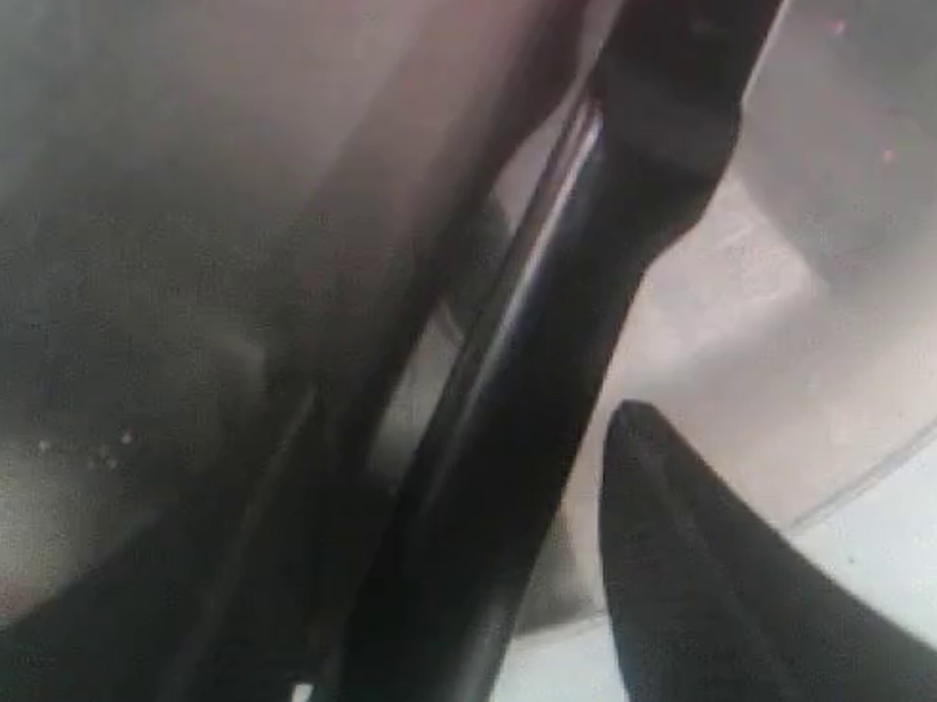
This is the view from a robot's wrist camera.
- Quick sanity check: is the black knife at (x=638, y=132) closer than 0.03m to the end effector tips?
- No.
